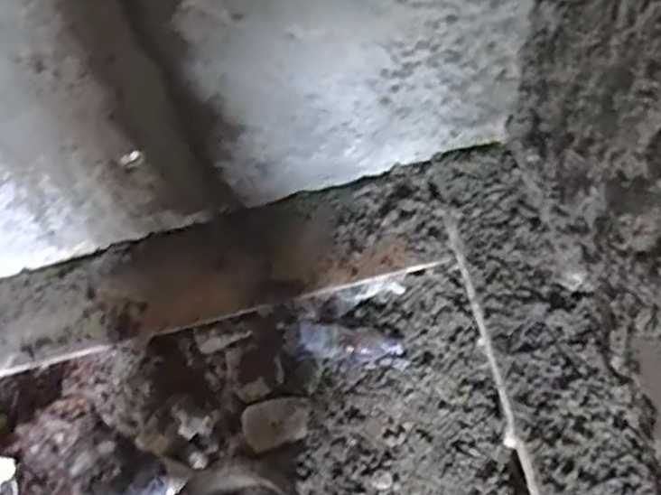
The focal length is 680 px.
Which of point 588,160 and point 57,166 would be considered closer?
point 588,160

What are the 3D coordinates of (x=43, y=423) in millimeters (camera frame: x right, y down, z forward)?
(-618, 379, 1476)

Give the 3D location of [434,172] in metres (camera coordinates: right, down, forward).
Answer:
(0.221, -0.158, 1.449)

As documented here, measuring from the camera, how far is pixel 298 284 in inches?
54.91

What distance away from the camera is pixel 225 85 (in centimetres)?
113.9

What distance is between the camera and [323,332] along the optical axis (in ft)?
4.645

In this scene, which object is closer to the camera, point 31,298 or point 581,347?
point 581,347

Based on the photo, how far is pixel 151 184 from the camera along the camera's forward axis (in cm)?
136.2

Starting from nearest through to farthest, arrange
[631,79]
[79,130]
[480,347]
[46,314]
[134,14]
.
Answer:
[631,79], [134,14], [79,130], [480,347], [46,314]

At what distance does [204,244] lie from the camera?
1507 mm

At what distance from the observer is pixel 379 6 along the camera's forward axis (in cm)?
103.4

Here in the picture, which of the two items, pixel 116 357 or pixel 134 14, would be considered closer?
pixel 134 14

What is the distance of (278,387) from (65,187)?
573 millimetres

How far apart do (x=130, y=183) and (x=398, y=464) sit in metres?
0.758

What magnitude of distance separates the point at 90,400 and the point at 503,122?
3.492 feet

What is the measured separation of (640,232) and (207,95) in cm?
70.5

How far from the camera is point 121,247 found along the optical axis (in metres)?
1.531

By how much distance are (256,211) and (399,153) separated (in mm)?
334

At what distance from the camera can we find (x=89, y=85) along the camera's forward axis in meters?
1.081

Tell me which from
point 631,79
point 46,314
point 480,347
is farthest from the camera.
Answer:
point 46,314

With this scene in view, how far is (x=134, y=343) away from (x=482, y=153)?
0.856 metres

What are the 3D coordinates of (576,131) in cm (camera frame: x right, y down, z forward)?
(37.1, -17.5, 103.1)

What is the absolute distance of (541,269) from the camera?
1329mm
